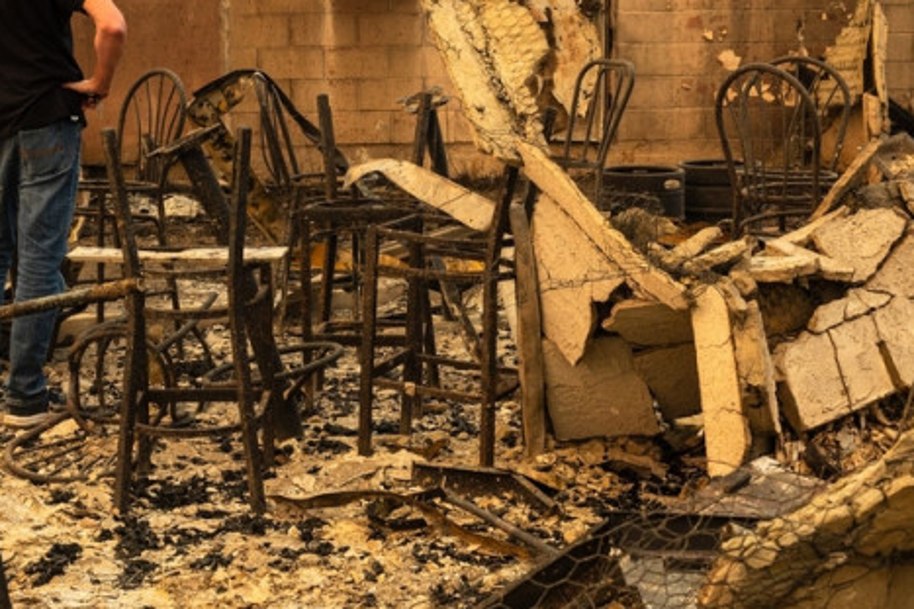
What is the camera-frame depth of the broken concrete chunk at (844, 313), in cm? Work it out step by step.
Opposite edges: (807, 328), (890, 294)
Real size across the line of sight ≈ 29.5 cm
Size in pixels = √((890 - 807)² + (328 - 294)²) = 90 px
Focal length ≈ 1430 px
Depth = focal length · real size / size in pixels = 1430 · 29.5 / 90 = 468.7 cm
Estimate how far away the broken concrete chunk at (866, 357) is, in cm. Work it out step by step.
Opposite edges: (846, 321), (874, 402)
Real size across the line of sight ≈ 26.9 cm
Size in pixels = √((874 - 846)² + (402 - 321)²) = 86 px
Depth = focal length · real size / size in pixels = 1430 · 26.9 / 86 = 447.3 cm
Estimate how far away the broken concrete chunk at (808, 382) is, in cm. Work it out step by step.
Opposite edges: (800, 333), (828, 423)
Real size across the line of sight ≈ 30.2 cm
Size in pixels = √((828 - 800)² + (423 - 333)²) = 94 px
Depth = focal length · real size / size in pixels = 1430 · 30.2 / 94 = 459.4 cm
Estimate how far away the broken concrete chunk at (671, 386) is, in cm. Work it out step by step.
Opposite edges: (663, 346), (671, 420)
Real size across the line of sight ≈ 26.4 cm
Size in pixels = √((671 - 663)² + (420 - 346)²) = 74 px
Depth = focal length · real size / size in pixels = 1430 · 26.4 / 74 = 510.2 cm
